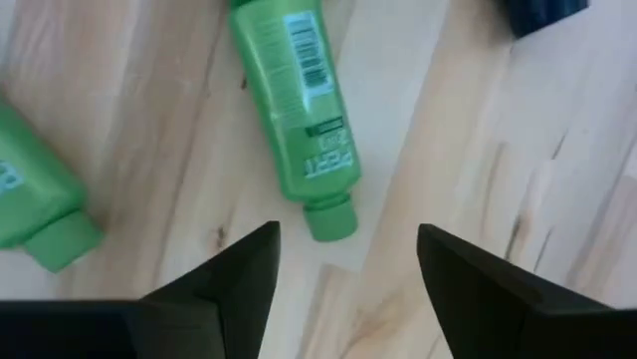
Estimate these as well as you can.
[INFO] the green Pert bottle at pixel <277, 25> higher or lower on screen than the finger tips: Higher.
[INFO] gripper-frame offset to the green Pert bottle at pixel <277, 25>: 0.03 metres left, 0.07 metres up, 0.04 metres forward.
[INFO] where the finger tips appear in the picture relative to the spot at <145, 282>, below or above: Above.
